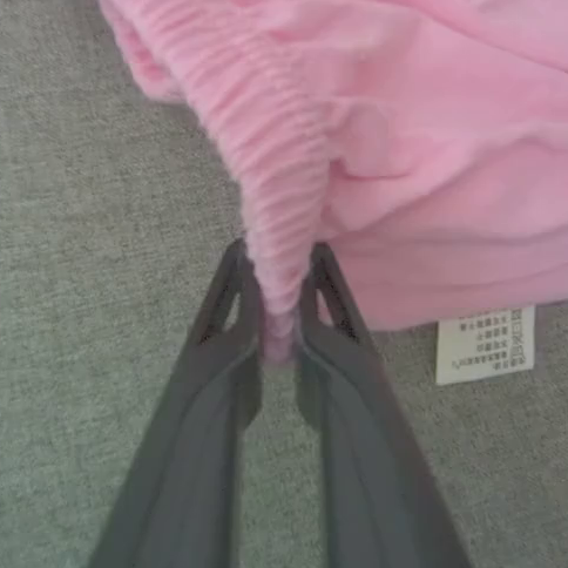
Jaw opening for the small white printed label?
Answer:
roughly 15 millimetres
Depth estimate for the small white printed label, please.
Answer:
roughly 142 millimetres
